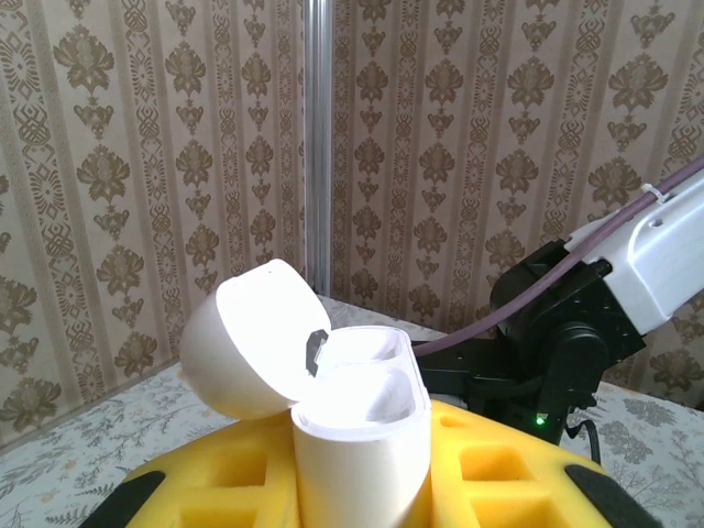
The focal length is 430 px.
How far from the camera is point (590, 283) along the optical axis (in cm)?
23.5

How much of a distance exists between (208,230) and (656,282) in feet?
2.10

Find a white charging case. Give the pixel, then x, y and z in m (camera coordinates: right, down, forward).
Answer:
[363, 440], at (0.001, 0.023, 0.057)

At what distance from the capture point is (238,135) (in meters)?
0.73

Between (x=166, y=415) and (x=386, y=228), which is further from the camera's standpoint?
(x=386, y=228)

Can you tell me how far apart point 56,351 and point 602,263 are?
624 millimetres

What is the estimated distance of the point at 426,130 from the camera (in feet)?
2.50

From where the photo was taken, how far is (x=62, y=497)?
17.16 inches

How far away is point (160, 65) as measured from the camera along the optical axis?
0.59 meters

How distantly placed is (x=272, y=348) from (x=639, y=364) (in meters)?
0.78

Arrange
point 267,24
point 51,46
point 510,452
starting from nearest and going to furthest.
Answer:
point 510,452
point 51,46
point 267,24

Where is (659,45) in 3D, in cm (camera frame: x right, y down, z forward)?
(40.1, -29.0, 56.1)

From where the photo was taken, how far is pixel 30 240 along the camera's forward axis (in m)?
0.50

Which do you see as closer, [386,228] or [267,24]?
[267,24]

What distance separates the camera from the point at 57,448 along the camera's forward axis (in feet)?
1.63

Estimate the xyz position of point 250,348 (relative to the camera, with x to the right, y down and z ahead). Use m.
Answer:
(-0.016, 0.013, 0.066)

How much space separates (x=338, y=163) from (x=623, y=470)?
69.0 centimetres

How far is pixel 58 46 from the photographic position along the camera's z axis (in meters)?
0.49
